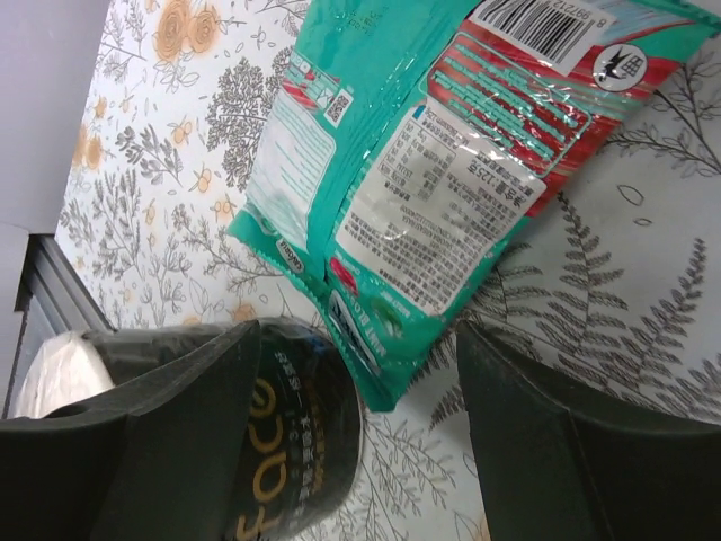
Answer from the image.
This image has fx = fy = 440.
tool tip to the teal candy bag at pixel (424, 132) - 0.068 m
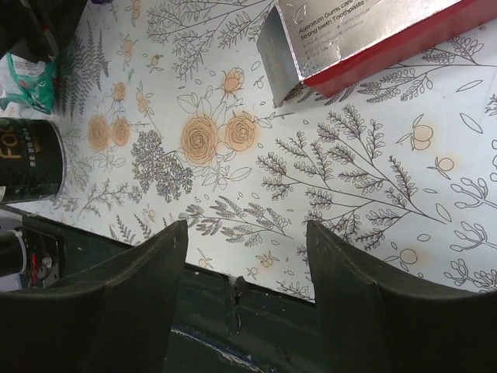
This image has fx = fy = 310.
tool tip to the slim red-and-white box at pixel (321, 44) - 0.099 m
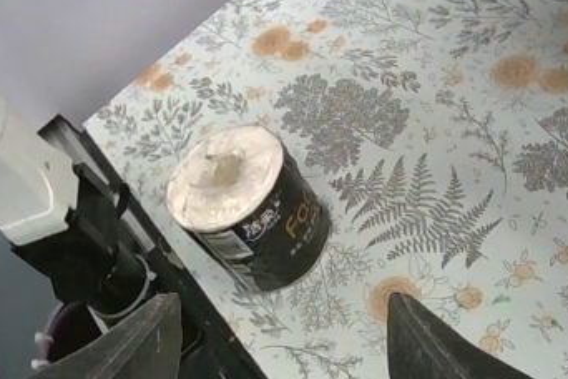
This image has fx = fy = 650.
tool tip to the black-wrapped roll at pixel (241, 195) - 0.336 m
